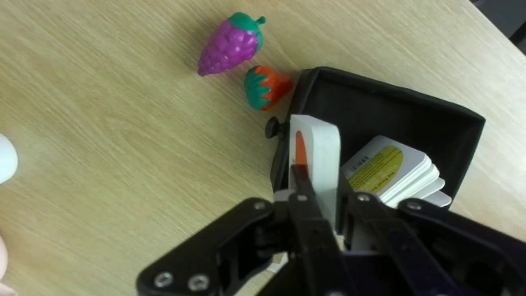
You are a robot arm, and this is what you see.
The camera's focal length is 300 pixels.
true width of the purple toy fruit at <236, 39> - 4.0 cm
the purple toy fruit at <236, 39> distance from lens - 28.0 cm
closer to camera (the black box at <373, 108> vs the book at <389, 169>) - the book
